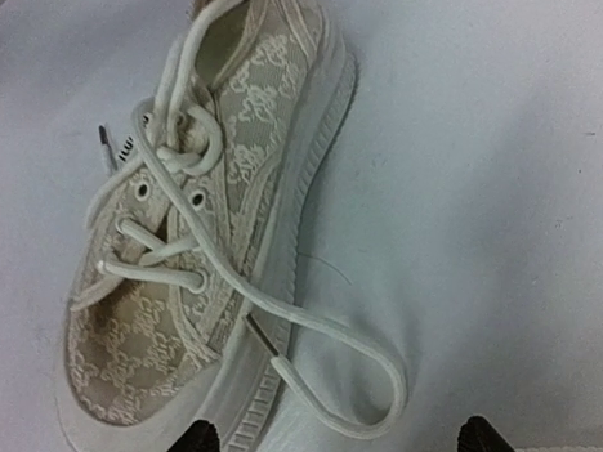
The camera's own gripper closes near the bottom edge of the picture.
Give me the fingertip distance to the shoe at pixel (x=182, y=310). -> Roughly 7.8 cm.
